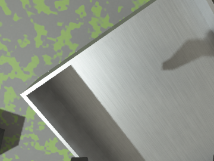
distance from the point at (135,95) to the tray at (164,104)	0.03 meters
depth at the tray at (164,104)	0.23 meters
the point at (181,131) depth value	0.24 meters
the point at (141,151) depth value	0.25 meters
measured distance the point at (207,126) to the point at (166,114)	0.04 meters
